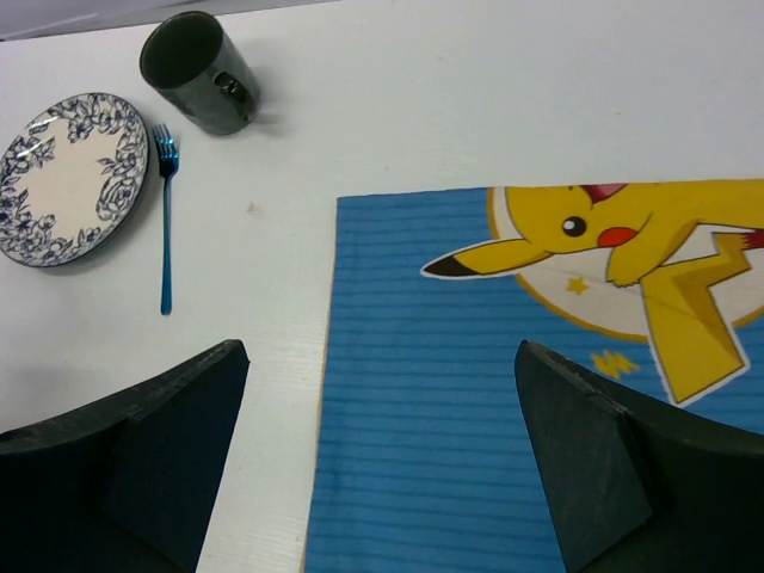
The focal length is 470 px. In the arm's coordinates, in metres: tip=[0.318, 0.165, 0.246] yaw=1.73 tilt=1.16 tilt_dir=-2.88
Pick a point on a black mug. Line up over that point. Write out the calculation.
Black mug: pixel (199, 88)
Spot straight below the gripper: (454, 397)
Error right in the picture ≈ -0.213 m
Error up in the picture ≈ 0.279 m
Picture right, in the arm's axes = (cos(yaw), sin(yaw)) = (cos(1.73), sin(1.73)) = (-0.159, 0.987)
Picture up, in the arm's axes = (-sin(yaw), cos(yaw)) = (-0.987, -0.159)
Move = error right × picture right + error up × picture up = -0.213 × (-0.159, 0.987) + 0.279 × (-0.987, -0.159) = (-0.242, -0.255) m
New position = tip + move = (0.318, 0.165) + (-0.242, -0.255) = (0.076, -0.090) m
Length of the move = √((-0.242)² + (-0.255)²) = 0.352 m
Lined up to begin with (within 0.02 m)? 0.352 ≥ 0.02, so no
